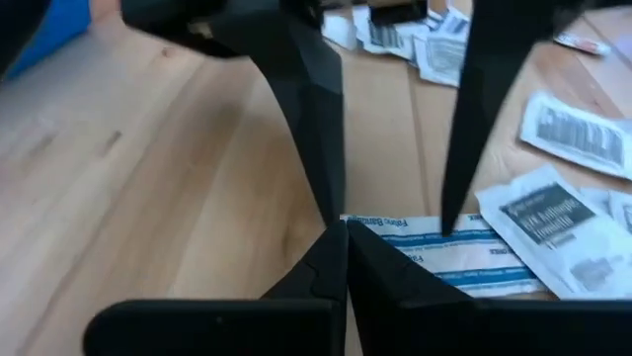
the spot at x=75, y=158 distance from lens ... 5 in.
true distance the spot at x=209, y=58 to the spot at x=357, y=139 ... 4 in.
camera depth of the blue-striped bandage packet at x=434, y=252 ... 5 in.
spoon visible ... 0.
